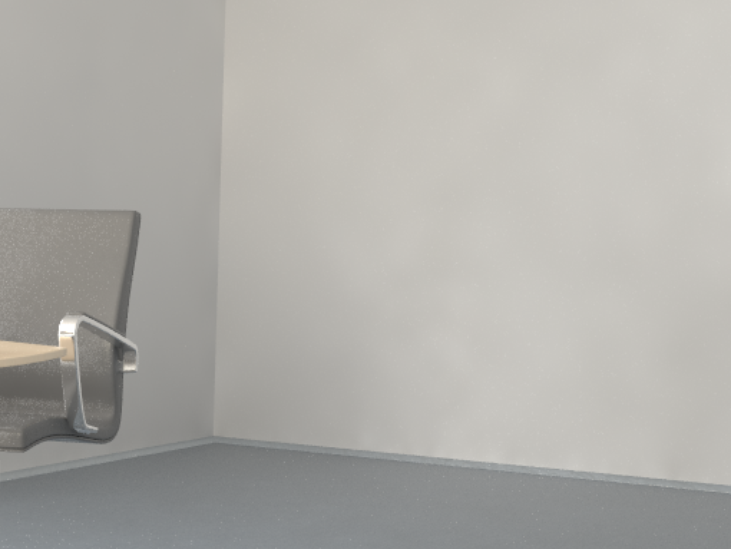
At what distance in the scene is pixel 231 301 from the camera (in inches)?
267

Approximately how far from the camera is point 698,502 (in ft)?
17.6

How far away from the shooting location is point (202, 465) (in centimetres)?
593

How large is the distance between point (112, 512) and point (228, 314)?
2245mm

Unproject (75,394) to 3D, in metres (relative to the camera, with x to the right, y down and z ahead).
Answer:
(-0.67, 0.28, 2.91)

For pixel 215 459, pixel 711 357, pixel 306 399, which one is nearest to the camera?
pixel 711 357

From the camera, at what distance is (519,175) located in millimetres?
6110

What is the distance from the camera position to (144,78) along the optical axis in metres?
6.17

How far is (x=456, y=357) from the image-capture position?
6.22 meters

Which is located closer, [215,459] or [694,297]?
[694,297]

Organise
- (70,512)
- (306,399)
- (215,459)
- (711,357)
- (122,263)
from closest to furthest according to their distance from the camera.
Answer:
1. (122,263)
2. (70,512)
3. (711,357)
4. (215,459)
5. (306,399)

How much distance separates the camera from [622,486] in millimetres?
5713

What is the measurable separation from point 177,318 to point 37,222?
3128mm

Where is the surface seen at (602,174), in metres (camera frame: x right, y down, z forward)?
(1.10, -0.46, 5.94)

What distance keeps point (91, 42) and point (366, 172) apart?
59.7 inches

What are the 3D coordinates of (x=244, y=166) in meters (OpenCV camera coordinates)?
(-0.64, -0.57, 6.76)

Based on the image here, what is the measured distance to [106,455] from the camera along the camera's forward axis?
595 cm

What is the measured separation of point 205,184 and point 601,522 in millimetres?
2928

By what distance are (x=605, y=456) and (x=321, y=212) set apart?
189cm

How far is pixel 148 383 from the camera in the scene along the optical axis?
246 inches

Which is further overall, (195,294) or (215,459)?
(195,294)

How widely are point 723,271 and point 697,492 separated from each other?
98 cm
